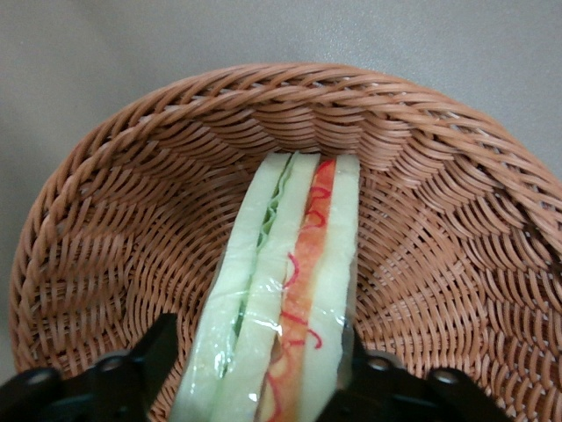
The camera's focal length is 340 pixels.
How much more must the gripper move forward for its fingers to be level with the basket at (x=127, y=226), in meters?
Around 0.037 meters forward.
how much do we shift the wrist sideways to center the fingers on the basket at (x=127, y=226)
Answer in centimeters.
From here, 7.6 centimeters to the left.
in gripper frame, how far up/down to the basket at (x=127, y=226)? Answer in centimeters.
Shift 4.1 centimeters up.
